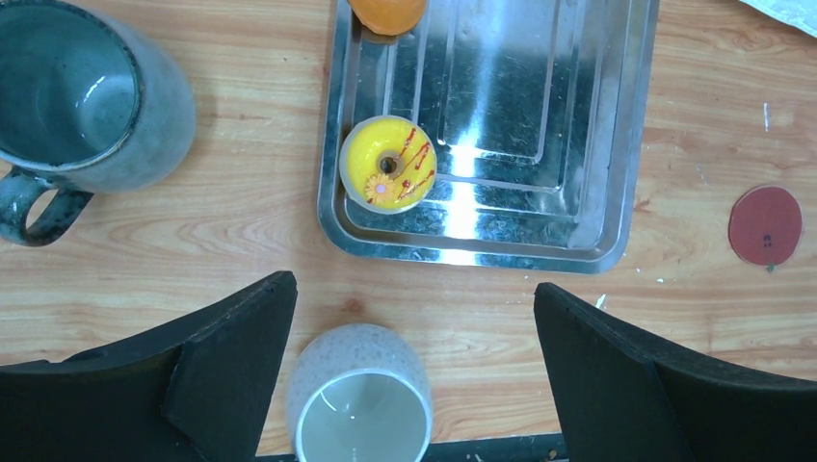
(1) Say right or left: where are the gripper jaws relative to the shiny steel tray near <517, 76> in the photo?
Solution: left
(2) So if the red disc near <767, 216> were to go to where the shiny steel tray near <517, 76> is, what's that move in the camera's left/right, up/down and forward/back? Report lengths in centimeters.
Solution: 25.8 cm to the left / 10.9 cm up / 6.4 cm back
(3) Given that the red disc won't move, must the mug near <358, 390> go left or right to reach it?
Solution: right
(4) If the gripper travels 2 cm the way it's pointing, do its fingertips stop short of the point level with the mug?
Solution: yep
